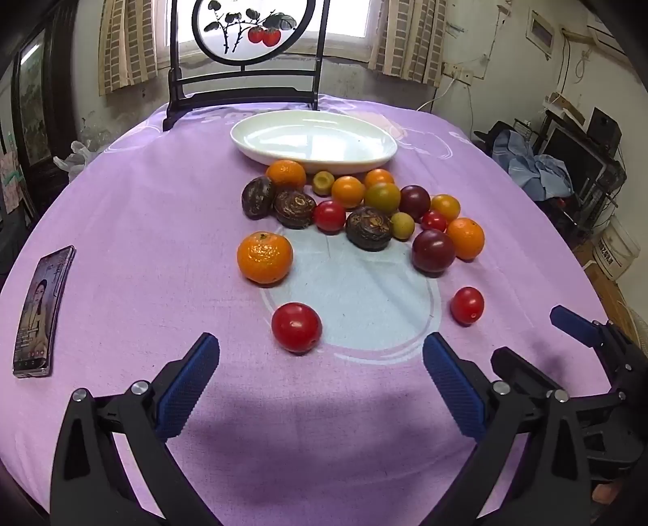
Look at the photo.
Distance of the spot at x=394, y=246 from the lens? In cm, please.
23.6cm
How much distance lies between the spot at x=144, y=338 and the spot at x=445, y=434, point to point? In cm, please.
22.3cm
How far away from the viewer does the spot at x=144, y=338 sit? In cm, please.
14.5cm
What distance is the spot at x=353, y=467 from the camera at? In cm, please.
11.0cm
